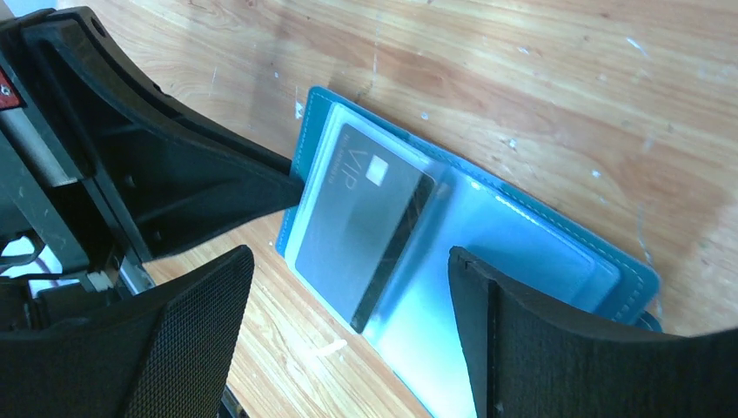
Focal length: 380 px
(1) Say the depth of the spot at 97,208. Measure in m. Format: JSON
Solution: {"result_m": 0.153}
(2) Tell me which of the spot at 593,68 and the spot at 209,74 is more distant from the lens. Format: JSON
Solution: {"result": "spot at 209,74"}
(3) how far apart the spot at 209,74 and the spot at 211,96
Measure in m. Format: JSON
Solution: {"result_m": 0.015}
(4) How far does the spot at 593,68 sit from the spot at 97,208, in m? Format: JSON
Solution: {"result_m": 0.193}
(5) What's the depth to the spot at 334,218, in m? Format: JSON
Solution: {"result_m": 0.178}
(6) How far is the spot at 211,96 from where the picture was taken, in m? Format: JSON
Solution: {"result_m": 0.265}
